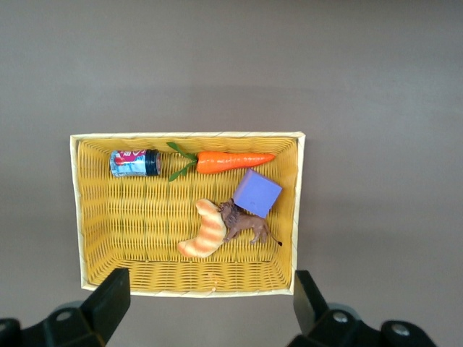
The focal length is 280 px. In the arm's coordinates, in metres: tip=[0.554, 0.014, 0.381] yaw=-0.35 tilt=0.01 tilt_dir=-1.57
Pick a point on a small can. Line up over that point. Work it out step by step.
Small can: at (132, 163)
Going straight down, the gripper lands at: (225, 182)
Error right in the image ≈ -0.158 m
Error up in the image ≈ 0.042 m
Image right, in the arm's axes = (cos(yaw), sin(yaw)) = (cos(-0.35), sin(-0.35)) = (0.939, -0.343)
Image up, in the arm's axes = (-sin(yaw), cos(yaw)) = (0.343, 0.939)
Move = error right × image right + error up × image up = -0.158 × (0.939, -0.343) + 0.042 × (0.343, 0.939) = (-0.134, 0.094) m
New position = tip + move = (0.554, 0.014) + (-0.134, 0.094) = (0.420, 0.108) m
Length of the move = √((-0.134)² + 0.094²) = 0.164 m
Lined up before the move (within 0.02 m)? 0.164 ≥ 0.02, so no
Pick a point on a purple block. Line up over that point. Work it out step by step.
Purple block: at (256, 194)
Going straight down, the gripper lands at: (225, 182)
Error right in the image ≈ 0.053 m
Error up in the image ≈ -0.014 m
Image right, in the arm's axes = (cos(yaw), sin(yaw)) = (cos(-0.35), sin(-0.35)) = (0.939, -0.343)
Image up, in the arm's axes = (-sin(yaw), cos(yaw)) = (0.343, 0.939)
Move = error right × image right + error up × image up = 0.053 × (0.939, -0.343) + (-0.014) × (0.343, 0.939) = (0.045, -0.031) m
New position = tip + move = (0.554, 0.014) + (0.045, -0.031) = (0.599, -0.017) m
Length of the move = √(0.045² + (-0.031)²) = 0.055 m
Lined up before the move (within 0.02 m)? 0.055 ≥ 0.02, so no
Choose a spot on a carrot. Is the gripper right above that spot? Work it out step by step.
Carrot: at (210, 162)
Going straight down, the gripper lands at: (225, 182)
Error right in the image ≈ -0.026 m
Error up in the image ≈ 0.041 m
Image right, in the arm's axes = (cos(yaw), sin(yaw)) = (cos(-0.35), sin(-0.35)) = (0.939, -0.343)
Image up, in the arm's axes = (-sin(yaw), cos(yaw)) = (0.343, 0.939)
Move = error right × image right + error up × image up = -0.026 × (0.939, -0.343) + 0.041 × (0.343, 0.939) = (-0.010, 0.047) m
New position = tip + move = (0.554, 0.014) + (-0.010, 0.047) = (0.544, 0.061) m
Length of the move = √((-0.010)² + 0.047²) = 0.048 m
Lined up (within 0.02 m)? 0.048 ≥ 0.02, so no
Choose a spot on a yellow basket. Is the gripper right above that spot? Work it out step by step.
Yellow basket: at (134, 220)
Going straight down, the gripper lands at: (225, 182)
Error right in the image ≈ -0.179 m
Error up in the image ≈ -0.073 m
Image right, in the arm's axes = (cos(yaw), sin(yaw)) = (cos(-0.35), sin(-0.35)) = (0.939, -0.343)
Image up, in the arm's axes = (-sin(yaw), cos(yaw)) = (0.343, 0.939)
Move = error right × image right + error up × image up = -0.179 × (0.939, -0.343) + (-0.073) × (0.343, 0.939) = (-0.193, -0.007) m
New position = tip + move = (0.554, 0.014) + (-0.193, -0.007) = (0.361, 0.007) m
Length of the move = √((-0.193)² + (-0.007)²) = 0.193 m
Lined up (within 0.02 m)? 0.193 ≥ 0.02, so no
